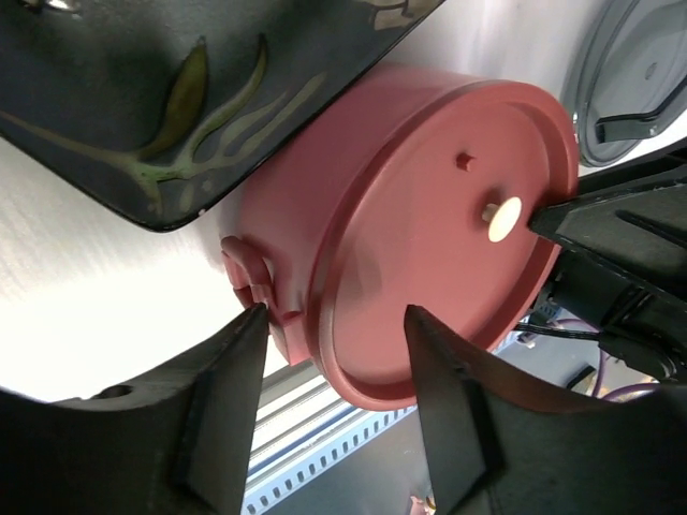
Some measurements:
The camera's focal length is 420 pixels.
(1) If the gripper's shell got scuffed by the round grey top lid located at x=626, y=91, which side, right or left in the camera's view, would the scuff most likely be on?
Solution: right
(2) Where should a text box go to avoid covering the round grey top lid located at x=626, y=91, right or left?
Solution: left
